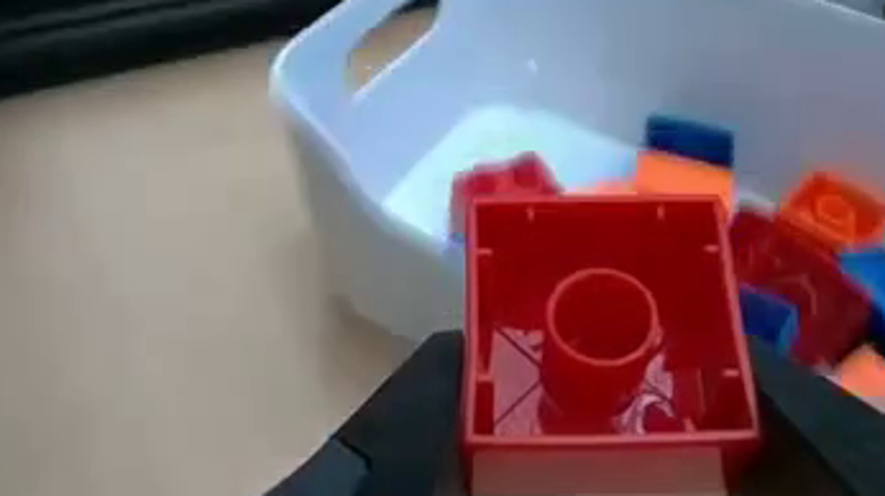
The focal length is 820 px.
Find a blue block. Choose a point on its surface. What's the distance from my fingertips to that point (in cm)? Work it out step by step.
Where the fingertips would meet: pixel (598, 365), depth: about 10.9 cm
Blue block: pixel (699, 141), depth: about 30.6 cm
Forward = object depth - fingertip depth = 30.6 - 10.9 = 19.7 cm
Right of the fingertips: about 5.7 cm
Down from the fingertips: about -5.0 cm
Total distance = sqrt(forward^2 + right^2 + down^2) = sqrt(19.7^2 + 5.7^2 + (-5.0)^2) = 21.1 cm
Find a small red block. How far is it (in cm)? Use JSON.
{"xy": [517, 175], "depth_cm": 26.8}
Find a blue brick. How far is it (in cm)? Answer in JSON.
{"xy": [766, 310], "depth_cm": 22.0}
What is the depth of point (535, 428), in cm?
9.2
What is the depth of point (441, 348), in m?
0.098
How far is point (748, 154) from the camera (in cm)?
31.0
